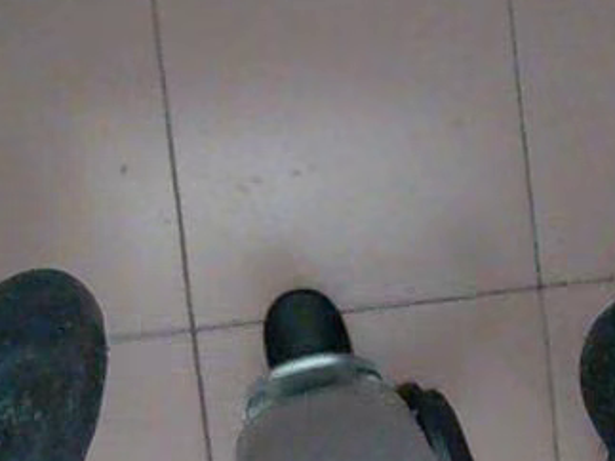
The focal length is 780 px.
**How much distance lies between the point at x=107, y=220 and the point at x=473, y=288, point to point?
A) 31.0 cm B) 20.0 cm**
A

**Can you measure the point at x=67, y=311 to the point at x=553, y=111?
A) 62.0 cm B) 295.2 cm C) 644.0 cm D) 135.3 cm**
A

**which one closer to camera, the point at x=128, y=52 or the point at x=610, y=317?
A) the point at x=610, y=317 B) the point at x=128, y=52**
A

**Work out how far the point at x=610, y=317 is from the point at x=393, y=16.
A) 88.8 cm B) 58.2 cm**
B

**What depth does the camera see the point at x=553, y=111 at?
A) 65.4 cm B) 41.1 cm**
A

